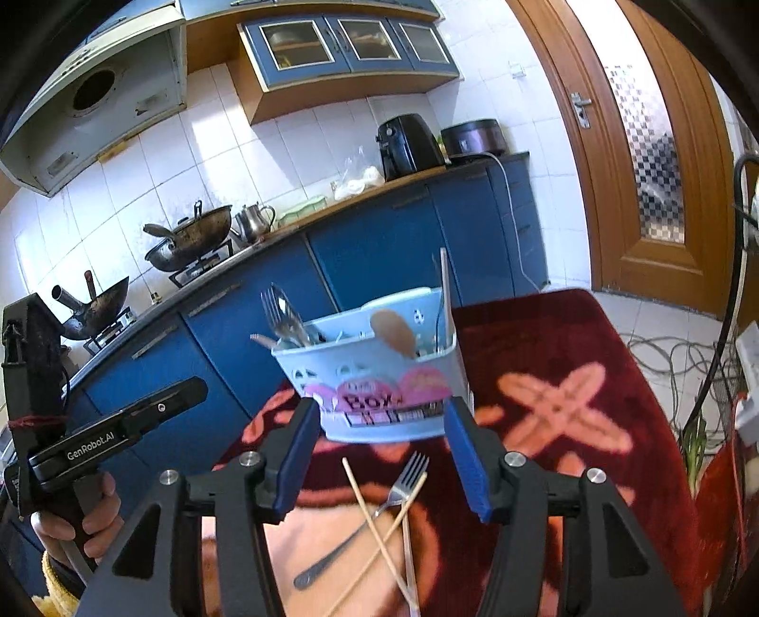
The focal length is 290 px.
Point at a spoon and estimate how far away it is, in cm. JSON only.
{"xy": [388, 324], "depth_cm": 22.2}
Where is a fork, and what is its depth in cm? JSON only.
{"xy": [417, 463], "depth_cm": 27.2}
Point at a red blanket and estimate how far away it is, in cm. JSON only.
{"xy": [554, 380], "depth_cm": 30.2}
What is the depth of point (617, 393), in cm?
23.9
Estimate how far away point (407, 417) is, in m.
0.30
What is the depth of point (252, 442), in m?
0.40
